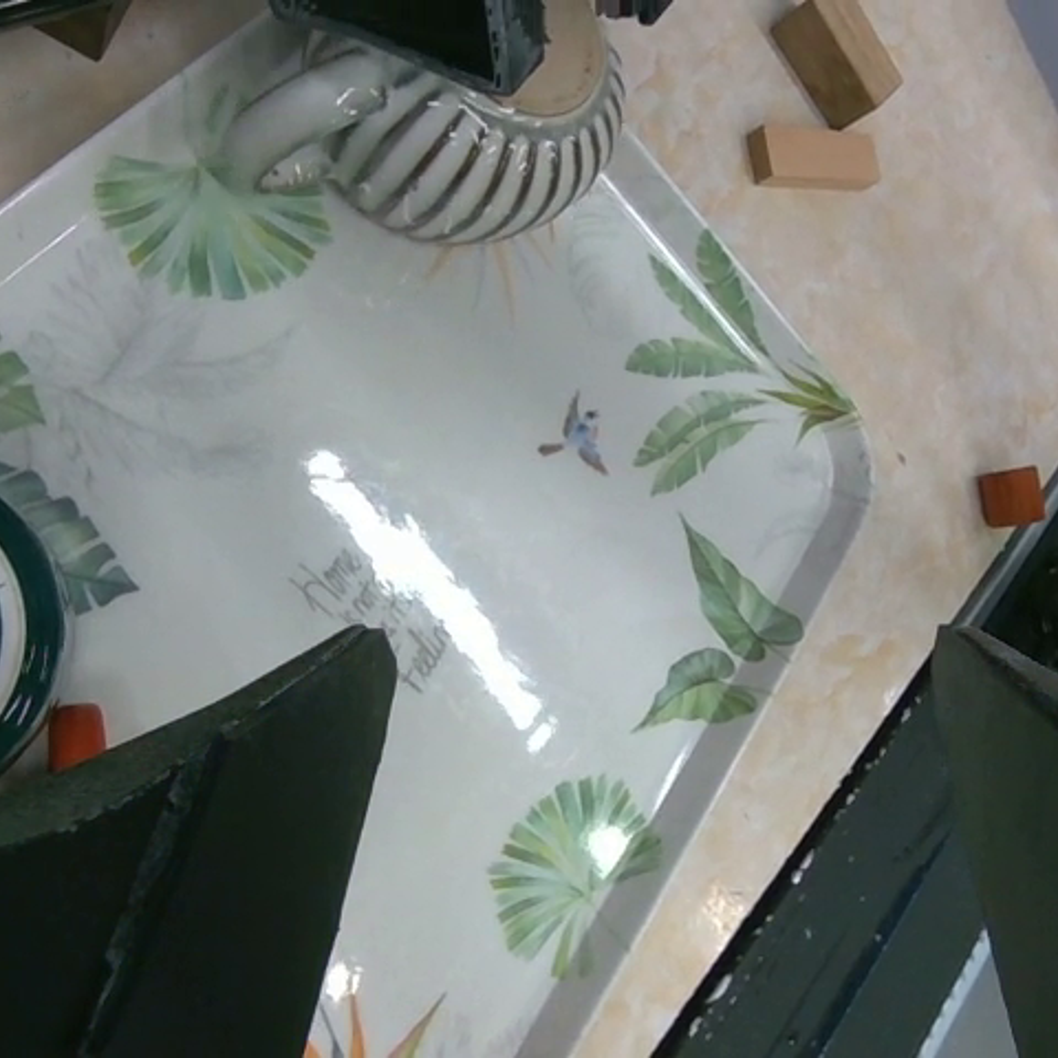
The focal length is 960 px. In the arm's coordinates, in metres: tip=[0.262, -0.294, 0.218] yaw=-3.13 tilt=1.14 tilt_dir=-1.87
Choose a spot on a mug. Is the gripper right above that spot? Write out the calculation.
Mug: at (459, 164)
Going straight down, the gripper lands at: (327, 676)
Gap right in the picture ≈ 0.013 m
Gap up in the picture ≈ 0.153 m
Picture right, in the arm's axes = (cos(yaw), sin(yaw)) = (cos(-3.13), sin(-3.13)) = (-1.000, -0.012)
Picture up, in the arm's axes = (-sin(yaw), cos(yaw)) = (0.012, -1.000)
Move = gap right × picture right + gap up × picture up = 0.013 × (-1.000, -0.012) + 0.153 × (0.012, -1.000) = (-0.011, -0.153) m
Goal = tip + move = (0.262, -0.294) + (-0.011, -0.153) = (0.251, -0.447) m
Distance to move = √((-0.011)² + (-0.153)²) = 0.153 m
Lined up (within 0.02 m)? 0.153 ≥ 0.02, so no
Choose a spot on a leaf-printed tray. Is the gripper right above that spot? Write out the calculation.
Leaf-printed tray: at (503, 450)
Going straight down, the gripper lands at: (327, 676)
Gap right in the picture ≈ 0.059 m
Gap up in the picture ≈ 0.084 m
Picture right, in the arm's axes = (cos(yaw), sin(yaw)) = (cos(-3.13), sin(-3.13)) = (-1.000, -0.012)
Picture up, in the arm's axes = (-sin(yaw), cos(yaw)) = (0.012, -1.000)
Move = gap right × picture right + gap up × picture up = 0.059 × (-1.000, -0.012) + 0.084 × (0.012, -1.000) = (-0.058, -0.085) m
Goal = tip + move = (0.262, -0.294) + (-0.058, -0.085) = (0.204, -0.379) m
Distance to move = √((-0.058)² + (-0.085)²) = 0.103 m
Lined up (within 0.02 m)? 0.103 ≥ 0.02, so no
